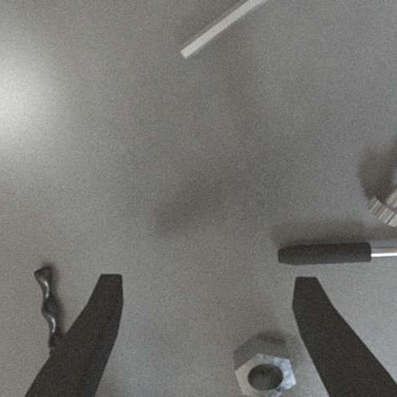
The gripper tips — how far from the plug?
0.063 m
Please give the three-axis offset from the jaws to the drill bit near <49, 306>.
left: 0.071 m; down: 0.031 m; forward: 0.033 m
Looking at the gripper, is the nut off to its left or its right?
right
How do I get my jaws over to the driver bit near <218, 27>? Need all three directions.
right: 0.004 m; up: 0.090 m; forward: 0.033 m
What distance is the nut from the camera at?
0.254 m
